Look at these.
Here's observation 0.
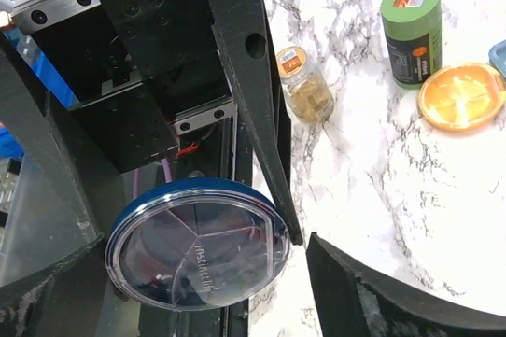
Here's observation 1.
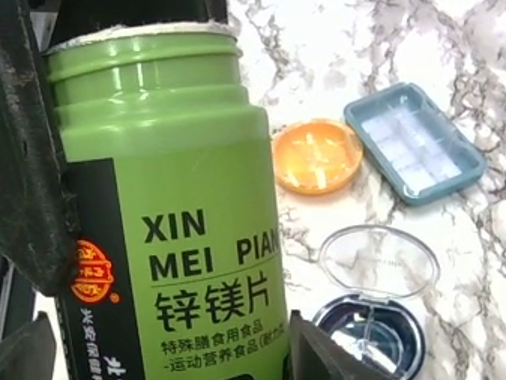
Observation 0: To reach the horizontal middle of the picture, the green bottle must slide left.
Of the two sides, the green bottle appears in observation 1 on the left.
